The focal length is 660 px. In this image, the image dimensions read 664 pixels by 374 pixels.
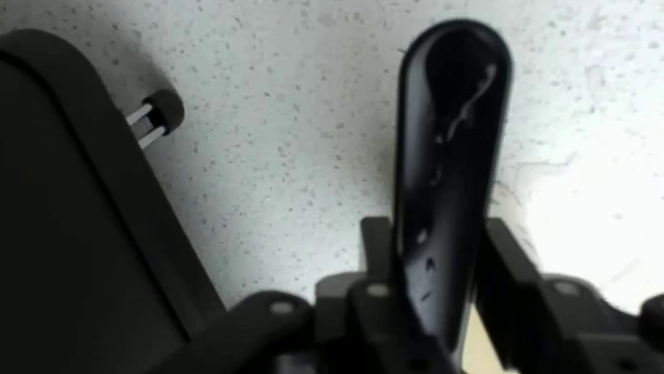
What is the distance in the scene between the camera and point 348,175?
0.322 metres

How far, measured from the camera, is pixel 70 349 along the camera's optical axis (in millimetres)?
209

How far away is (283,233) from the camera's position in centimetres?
34.3

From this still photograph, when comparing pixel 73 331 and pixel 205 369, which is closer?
pixel 205 369

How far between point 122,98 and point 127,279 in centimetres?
11.7

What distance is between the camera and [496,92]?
0.121 meters

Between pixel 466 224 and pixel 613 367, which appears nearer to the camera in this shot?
pixel 613 367

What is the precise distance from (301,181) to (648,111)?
6.21 inches

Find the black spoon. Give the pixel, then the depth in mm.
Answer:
(450,129), 124 mm

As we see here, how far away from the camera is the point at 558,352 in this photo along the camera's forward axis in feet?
0.363

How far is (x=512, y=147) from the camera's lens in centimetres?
29.9

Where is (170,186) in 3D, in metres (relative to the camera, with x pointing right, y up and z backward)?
(-0.085, 0.000, -0.344)

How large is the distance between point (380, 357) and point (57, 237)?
155 mm

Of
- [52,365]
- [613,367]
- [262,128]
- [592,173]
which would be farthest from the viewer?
[262,128]

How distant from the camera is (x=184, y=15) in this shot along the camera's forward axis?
11.91 inches

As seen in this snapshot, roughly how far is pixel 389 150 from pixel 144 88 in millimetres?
124

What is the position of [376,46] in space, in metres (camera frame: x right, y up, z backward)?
(0.020, 0.062, -0.291)

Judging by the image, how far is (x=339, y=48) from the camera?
29.5 cm
